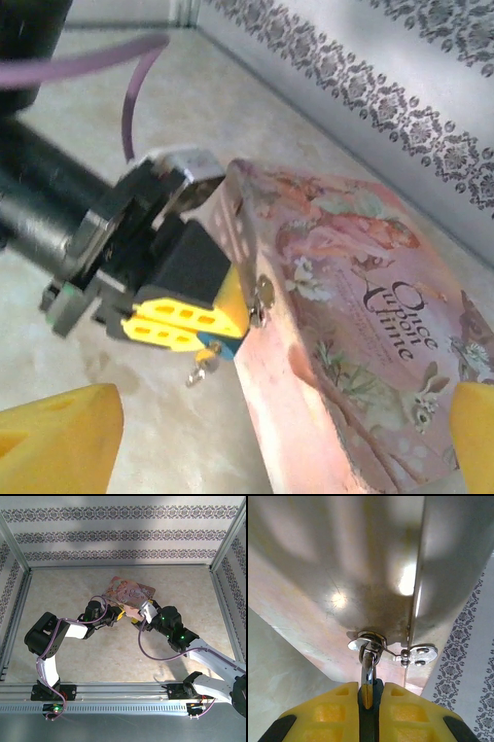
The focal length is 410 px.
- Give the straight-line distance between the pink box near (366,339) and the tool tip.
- 16.7 centimeters
